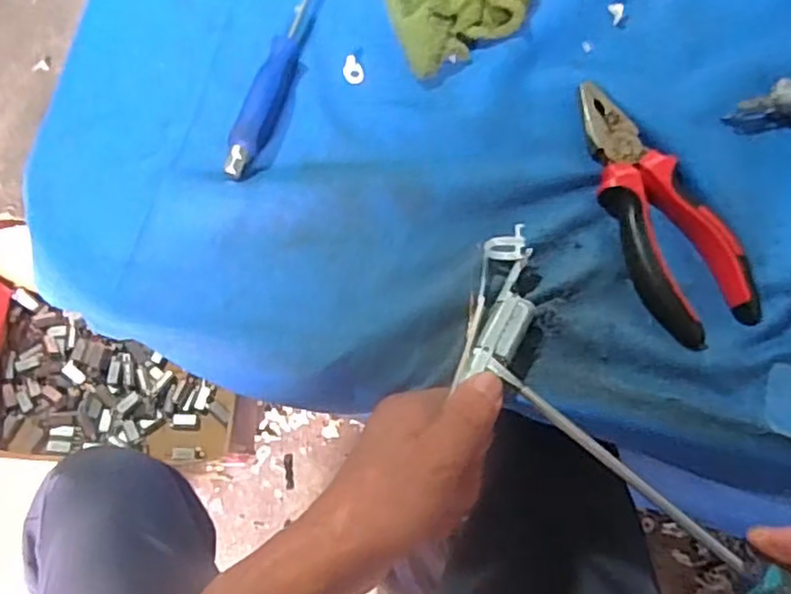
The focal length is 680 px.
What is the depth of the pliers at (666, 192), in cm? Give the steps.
Opposite edges: (578, 88), (705, 345)
Real size across the line of sight: about 16.1 cm
Size in pixels = sqrt((705 - 578)^2 + (345 - 88)^2) = 287 px
Depth = focal length * real size / size in pixels = 680 * 16.1 / 287 = 38.1 cm
